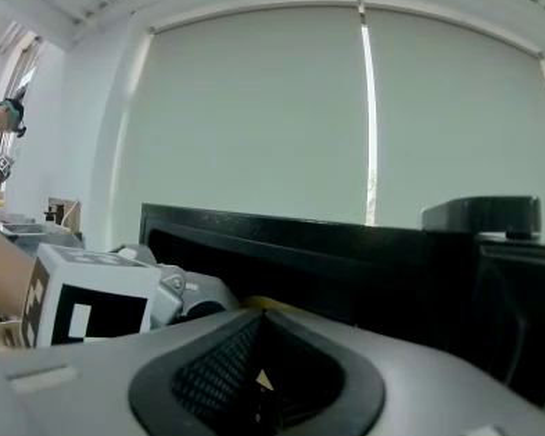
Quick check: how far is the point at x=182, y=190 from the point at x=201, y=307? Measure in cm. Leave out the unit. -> 120
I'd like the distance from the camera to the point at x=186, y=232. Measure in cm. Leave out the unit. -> 22
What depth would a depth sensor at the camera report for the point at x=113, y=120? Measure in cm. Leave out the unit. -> 121
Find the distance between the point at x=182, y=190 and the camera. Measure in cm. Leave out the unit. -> 124
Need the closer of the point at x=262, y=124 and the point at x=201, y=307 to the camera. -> point at x=201, y=307
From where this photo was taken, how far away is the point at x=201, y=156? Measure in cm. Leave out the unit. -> 121
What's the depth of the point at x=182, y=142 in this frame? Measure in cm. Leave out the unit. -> 123
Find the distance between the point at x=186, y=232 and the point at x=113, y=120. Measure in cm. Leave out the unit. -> 163
